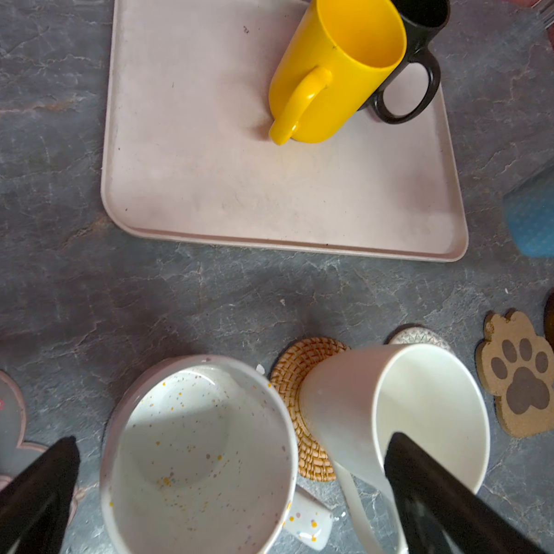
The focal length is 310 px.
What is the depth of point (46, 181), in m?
0.241
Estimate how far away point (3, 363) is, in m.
0.209
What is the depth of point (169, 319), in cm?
24.7
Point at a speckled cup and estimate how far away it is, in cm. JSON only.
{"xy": [200, 456], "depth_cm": 21.9}
